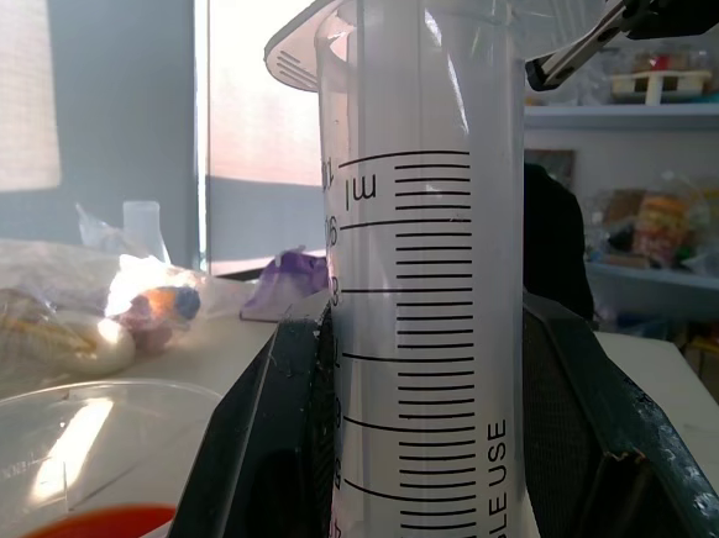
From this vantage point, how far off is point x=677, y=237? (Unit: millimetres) 1130 millimeters.
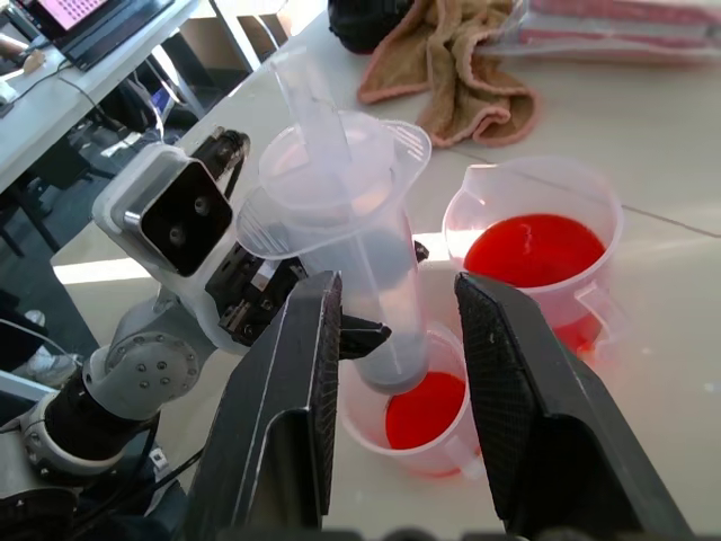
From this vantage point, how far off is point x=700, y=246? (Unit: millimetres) 304 millimeters.
